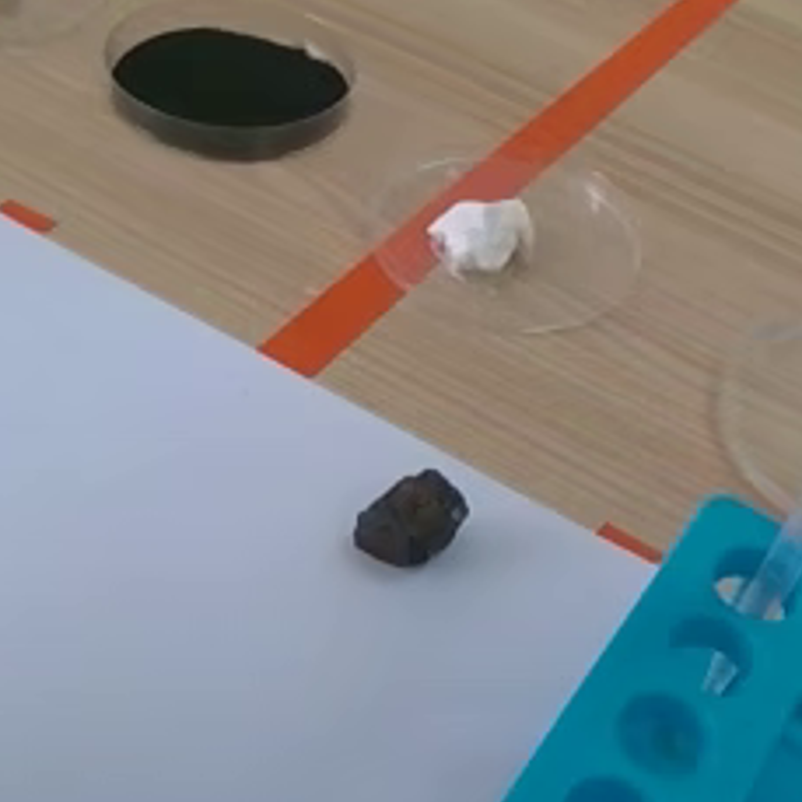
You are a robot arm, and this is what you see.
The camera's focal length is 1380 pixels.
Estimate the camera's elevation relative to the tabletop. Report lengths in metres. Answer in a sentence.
The camera is 0.289m above the tabletop.
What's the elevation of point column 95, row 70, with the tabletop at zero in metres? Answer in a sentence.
Measured up from the tabletop, point column 95, row 70 is at 0.000m.
